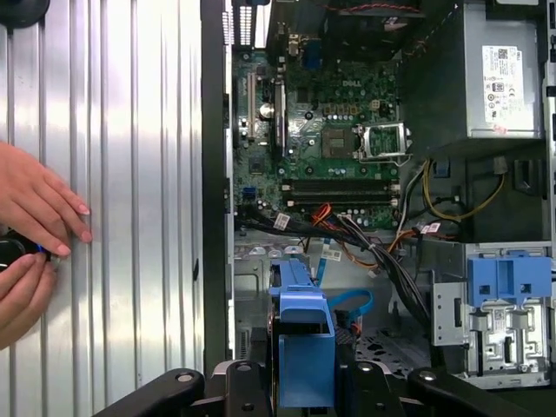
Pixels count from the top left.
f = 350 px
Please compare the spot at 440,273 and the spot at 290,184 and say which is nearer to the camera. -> Between the spot at 440,273 and the spot at 290,184, the lens is nearest to the spot at 440,273.
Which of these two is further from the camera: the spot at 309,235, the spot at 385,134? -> In this photo, of the spot at 309,235 and the spot at 385,134, the more distant one is the spot at 385,134.
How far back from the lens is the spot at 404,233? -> The depth of the spot at 404,233 is 45.5 centimetres.
